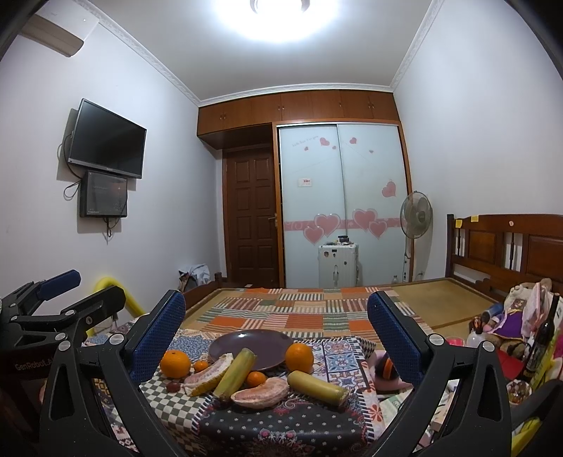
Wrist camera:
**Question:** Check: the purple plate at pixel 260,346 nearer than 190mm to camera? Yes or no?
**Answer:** no

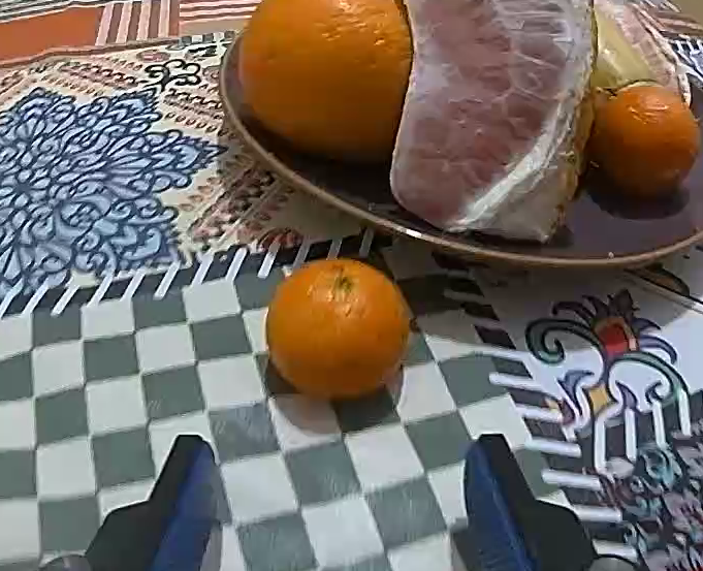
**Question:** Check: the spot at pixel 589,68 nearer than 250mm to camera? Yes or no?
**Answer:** yes

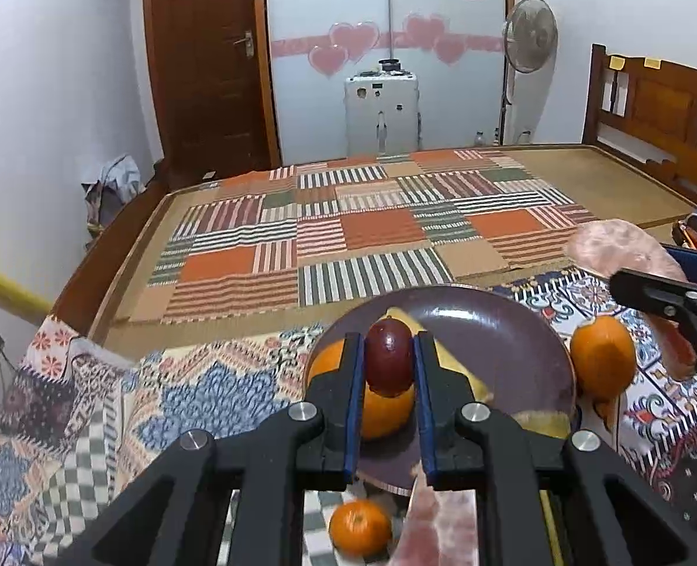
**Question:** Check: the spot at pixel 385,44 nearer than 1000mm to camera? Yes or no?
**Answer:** no

